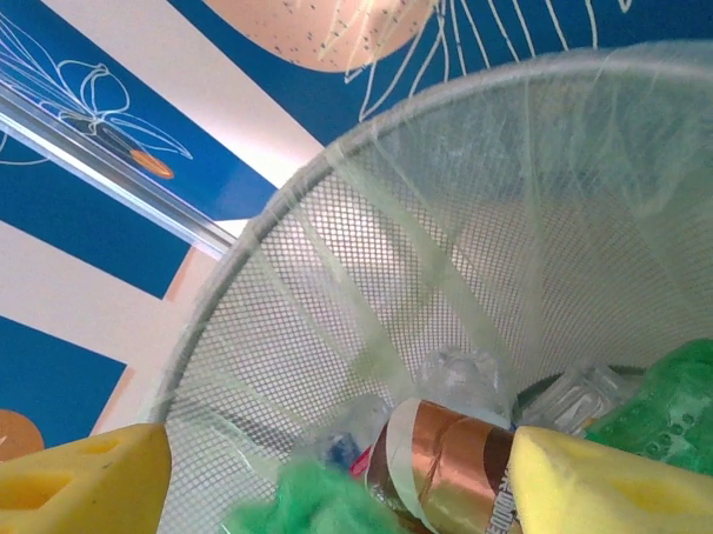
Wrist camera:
To reach the bottle at (664, 424), the hand has to go right.
Looking down the gripper's axis, the fingertips are behind the bottle at (664, 424) by 7.8 cm.
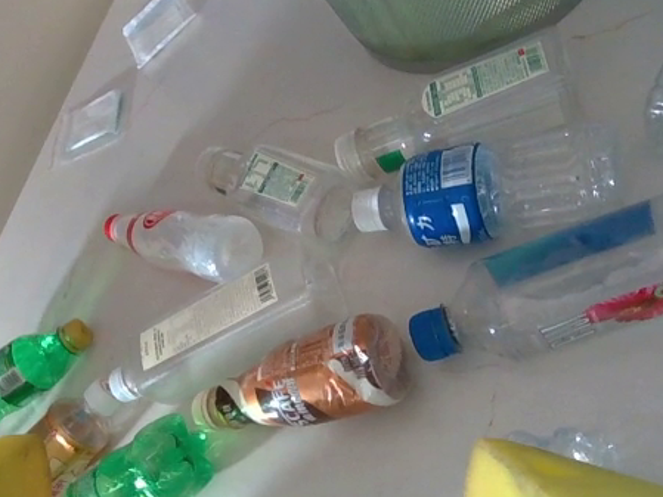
To reach the blue-labelled bottle at (474, 192), the hand has to go right.
Looking down the gripper's axis, the fingertips are behind the blue-labelled bottle at (474, 192) by 25.6 cm.
